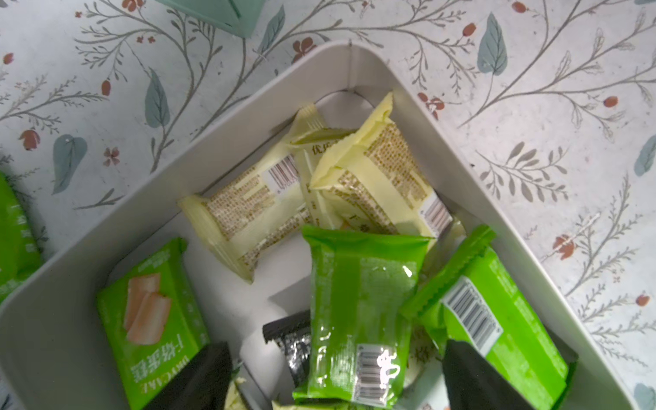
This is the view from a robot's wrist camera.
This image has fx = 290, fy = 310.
For this image, is the camera closer to the green packet at pixel (x=360, y=292) or not, when compared with the surface at (x=150, y=243)? Answer yes or no.
=> yes
Could you estimate how far the surface at (x=287, y=263) is from the camera? I need it in meters. Digits only.
=> 0.162
Given 0.1 m, is the surface at (x=10, y=128) nearer the camera than that? Answer yes or no.
=> no
how far is it the surface at (x=477, y=52) to the green packet at pixel (x=360, y=292)
I need it in meters. Digits only.
=> 0.140
The surface at (x=477, y=52) — depth? I need it in meters. Digits only.
=> 0.161
Which is more close to camera, the surface at (x=341, y=150) or the surface at (x=509, y=5)?
=> surface at (x=341, y=150)
How far away from the viewer does the surface at (x=294, y=188) sit? I need it in meters. Digits only.
=> 0.146
